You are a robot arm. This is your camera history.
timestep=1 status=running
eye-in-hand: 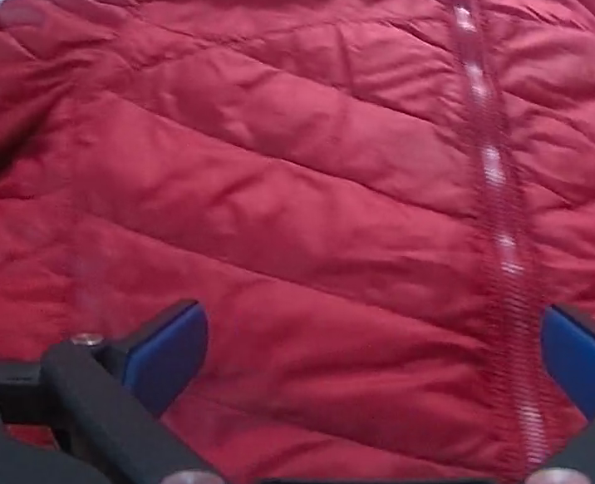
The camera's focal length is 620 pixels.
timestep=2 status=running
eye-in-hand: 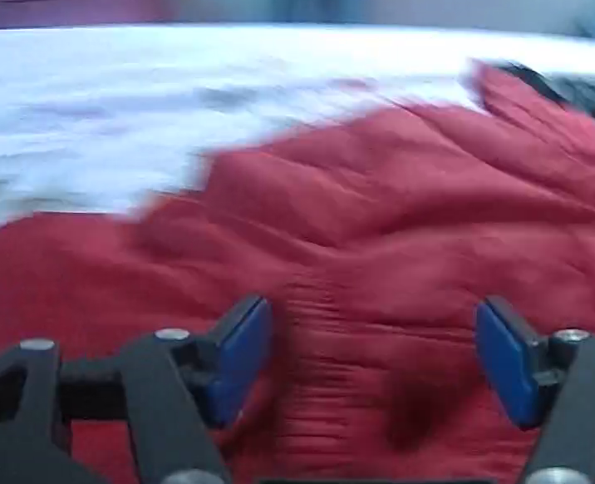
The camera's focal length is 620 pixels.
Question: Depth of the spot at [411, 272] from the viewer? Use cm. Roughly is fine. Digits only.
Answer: 24

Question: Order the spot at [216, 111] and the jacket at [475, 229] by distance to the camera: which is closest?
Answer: jacket at [475, 229]

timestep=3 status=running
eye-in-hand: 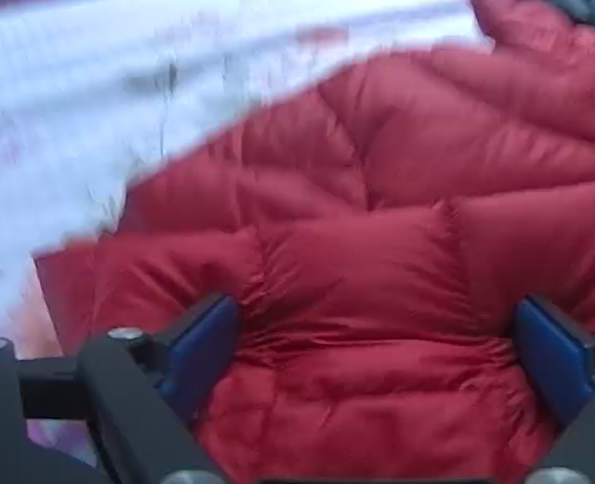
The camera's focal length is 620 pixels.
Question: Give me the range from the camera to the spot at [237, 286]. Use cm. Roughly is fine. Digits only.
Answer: 16

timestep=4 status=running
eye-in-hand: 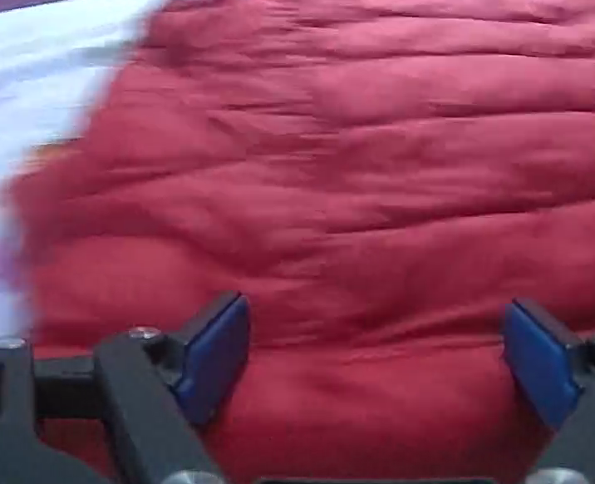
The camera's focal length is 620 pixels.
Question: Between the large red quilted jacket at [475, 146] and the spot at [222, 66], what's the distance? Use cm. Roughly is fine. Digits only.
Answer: 14

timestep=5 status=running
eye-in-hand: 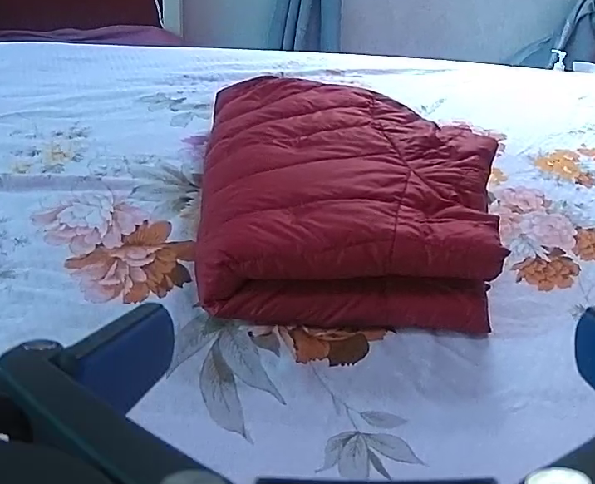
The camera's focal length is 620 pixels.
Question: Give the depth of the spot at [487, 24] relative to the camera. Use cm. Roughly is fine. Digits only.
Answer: 169

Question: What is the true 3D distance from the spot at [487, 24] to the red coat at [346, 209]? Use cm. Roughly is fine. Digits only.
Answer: 149

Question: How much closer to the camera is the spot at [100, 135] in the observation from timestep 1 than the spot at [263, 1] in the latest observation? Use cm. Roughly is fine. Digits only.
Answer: 143

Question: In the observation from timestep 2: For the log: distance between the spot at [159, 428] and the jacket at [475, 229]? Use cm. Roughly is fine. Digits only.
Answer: 20

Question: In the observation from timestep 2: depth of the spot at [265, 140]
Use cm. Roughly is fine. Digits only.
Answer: 32

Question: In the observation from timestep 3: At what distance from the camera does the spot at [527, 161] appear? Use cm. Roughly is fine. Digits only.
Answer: 18

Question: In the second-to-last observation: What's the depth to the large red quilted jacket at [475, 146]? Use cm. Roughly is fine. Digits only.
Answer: 22

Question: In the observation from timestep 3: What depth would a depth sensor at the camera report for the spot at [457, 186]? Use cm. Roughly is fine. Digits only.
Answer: 18

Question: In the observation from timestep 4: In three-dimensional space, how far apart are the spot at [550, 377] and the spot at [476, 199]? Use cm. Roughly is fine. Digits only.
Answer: 10

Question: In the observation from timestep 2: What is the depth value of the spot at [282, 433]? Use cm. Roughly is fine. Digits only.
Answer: 19

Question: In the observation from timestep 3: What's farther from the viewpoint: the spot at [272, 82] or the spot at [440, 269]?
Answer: spot at [272, 82]

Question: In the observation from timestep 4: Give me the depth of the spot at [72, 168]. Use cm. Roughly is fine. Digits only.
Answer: 25

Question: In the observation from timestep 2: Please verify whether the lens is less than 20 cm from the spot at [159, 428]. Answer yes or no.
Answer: Yes

